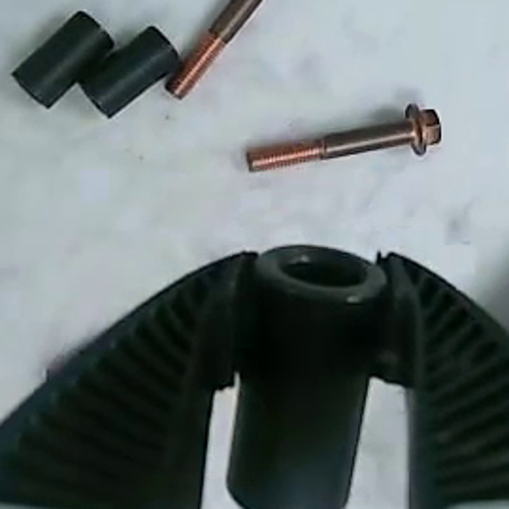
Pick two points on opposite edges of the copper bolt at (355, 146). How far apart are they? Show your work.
Actual size ~ 6.1 cm
Edges: (281, 167), (439, 123)
Size in the image = sqrt((439 - 281)**2 + (167 - 123)**2) = 164 px
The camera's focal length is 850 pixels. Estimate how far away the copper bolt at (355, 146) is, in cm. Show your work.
Distance from the camera = focal length * actual size / size in the image = 850 * 6.1 / 164 = 31.6 cm
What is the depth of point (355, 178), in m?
0.324
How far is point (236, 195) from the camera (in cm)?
31.4
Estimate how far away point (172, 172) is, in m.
0.310
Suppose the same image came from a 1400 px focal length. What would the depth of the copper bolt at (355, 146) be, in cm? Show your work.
Distance from the camera = focal length * actual size / size in the image = 1400 * 6.1 / 164 = 52.1 cm
